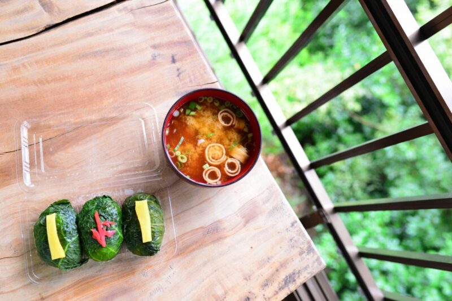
**Question:** Whats the length of the green pickled leaf wrapper at <63, 236>
[A] 2.0 cm [B] 7.7 cm [C] 3.9 cm
**Answer:** B

**Question:** Work out how far the green pickled leaf wrapper at <63, 236> is from the camera's viewpoint.
[A] 35.8 cm [B] 78.9 cm [C] 117.1 cm [D] 53.1 cm
**Answer:** D

**Question:** Width of the green pickled leaf wrapper at <63, 236> please.
[A] 4.9 cm [B] 2.5 cm
**Answer:** A

**Question:** The miso soup width?
[A] 6.3 cm [B] 16.9 cm [C] 10.3 cm
**Answer:** C

**Question:** distance from the green pickled leaf wrapper at <63, 236> to the black bowl rim at <176, 168>?
[A] 14.6 cm [B] 27.7 cm
**Answer:** A

**Question:** Is the black bowl rim's width bigger than 30 cm?
[A] No [B] Yes
**Answer:** A

